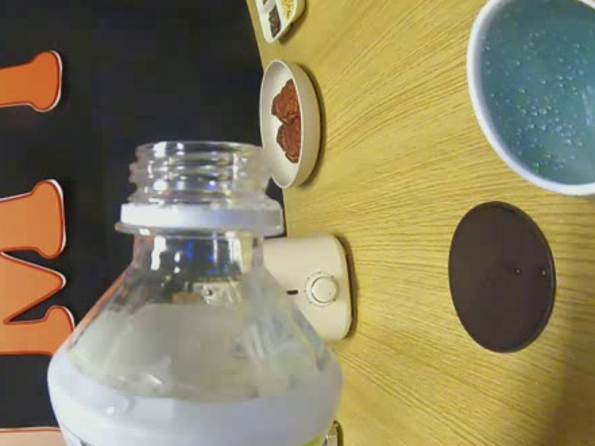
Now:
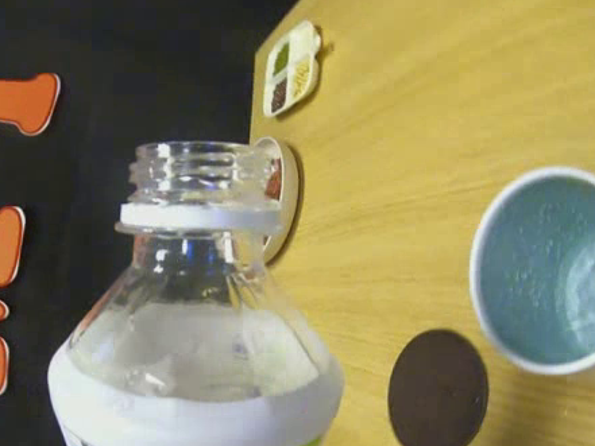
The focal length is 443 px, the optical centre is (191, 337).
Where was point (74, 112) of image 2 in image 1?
[82, 82]
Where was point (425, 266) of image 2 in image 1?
[456, 141]
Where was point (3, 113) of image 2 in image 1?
[13, 98]
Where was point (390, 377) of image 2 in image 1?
[448, 266]
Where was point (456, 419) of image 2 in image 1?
[526, 299]
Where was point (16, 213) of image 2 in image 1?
[52, 186]
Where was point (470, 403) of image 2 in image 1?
[537, 278]
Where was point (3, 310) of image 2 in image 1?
[60, 280]
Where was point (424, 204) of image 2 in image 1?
[435, 83]
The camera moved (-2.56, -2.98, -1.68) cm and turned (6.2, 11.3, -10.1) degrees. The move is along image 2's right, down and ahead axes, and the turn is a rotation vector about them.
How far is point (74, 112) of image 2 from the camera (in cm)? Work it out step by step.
Same point in image 1: (82, 82)
Lens distortion: too large to triangulate
Depth ≈ 66.0 cm
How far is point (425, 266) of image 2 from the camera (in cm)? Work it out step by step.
Same point in image 1: (456, 141)
Lens distortion: too large to triangulate
Depth ≈ 28.0 cm
